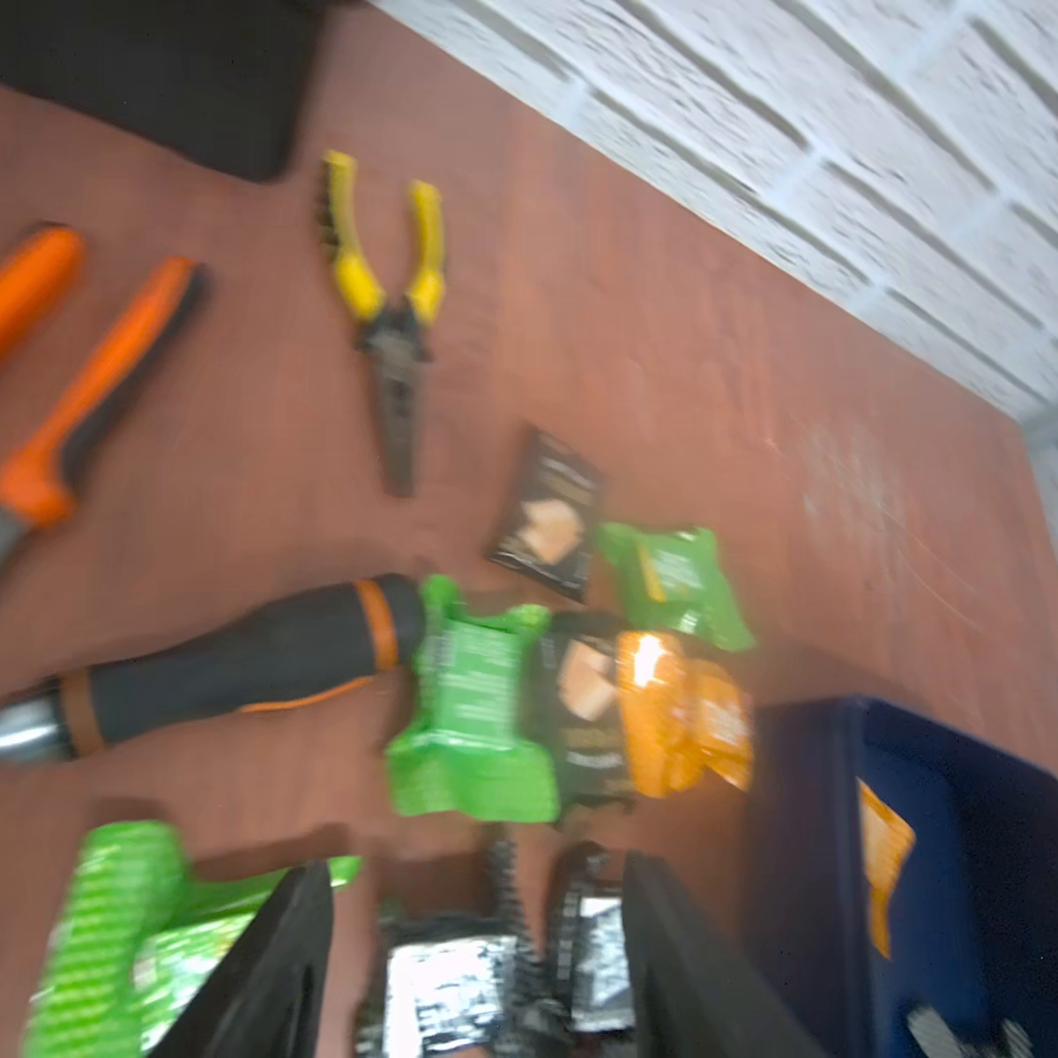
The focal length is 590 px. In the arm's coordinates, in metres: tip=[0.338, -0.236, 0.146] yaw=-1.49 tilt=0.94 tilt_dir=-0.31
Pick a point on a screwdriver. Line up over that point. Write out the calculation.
Screwdriver: pixel (304, 648)
Where the gripper would land: (307, 833)
Offset right in the picture ≈ -0.014 m
Offset up in the picture ≈ 0.052 m
Picture right, in the arm's axes = (cos(yaw), sin(yaw)) = (cos(-1.49), sin(-1.49)) = (0.081, -0.997)
Picture up, in the arm's axes = (-sin(yaw), cos(yaw)) = (0.997, 0.081)
Move = offset right · picture right + offset up · picture up = -0.014 · (0.081, -0.997) + 0.052 · (0.997, 0.081) = (0.051, 0.018) m
Goal = tip + move = (0.338, -0.236) + (0.051, 0.018) = (0.389, -0.218) m
Distance to move = √(0.051² + 0.018²) = 0.054 m
Lined up already (within 0.02 m)? 0.054 ≥ 0.02, so no
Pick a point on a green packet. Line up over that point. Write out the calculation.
Green packet: pixel (463, 762)
Where the gripper would land: (307, 833)
Offset right in the picture ≈ 0.050 m
Offset up in the picture ≈ 0.022 m
Picture right, in the arm's axes = (cos(yaw), sin(yaw)) = (cos(-1.49), sin(-1.49)) = (0.081, -0.997)
Picture up, in the arm's axes = (-sin(yaw), cos(yaw)) = (0.997, 0.081)
Move = offset right · picture right + offset up · picture up = 0.050 · (0.081, -0.997) + 0.022 · (0.997, 0.081) = (0.026, -0.048) m
Goal = tip + move = (0.338, -0.236) + (0.026, -0.048) = (0.364, -0.284) m
Distance to move = √(0.026² + (-0.048)²) = 0.055 m
Lined up already (within 0.02 m)? 0.055 ≥ 0.02, so no
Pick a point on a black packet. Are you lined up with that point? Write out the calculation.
Black packet: pixel (545, 541)
Where the gripper would land: (307, 833)
Offset right in the picture ≈ 0.093 m
Offset up in the picture ≈ 0.112 m
Picture right, in the arm's axes = (cos(yaw), sin(yaw)) = (cos(-1.49), sin(-1.49)) = (0.081, -0.997)
Picture up, in the arm's axes = (-sin(yaw), cos(yaw)) = (0.997, 0.081)
Move = offset right · picture right + offset up · picture up = 0.093 · (0.081, -0.997) + 0.112 · (0.997, 0.081) = (0.119, -0.084) m
Goal = tip + move = (0.338, -0.236) + (0.119, -0.084) = (0.457, -0.320) m
Distance to move = √(0.119² + (-0.084)²) = 0.146 m
Lined up (within 0.02 m)? 0.146 ≥ 0.02, so no
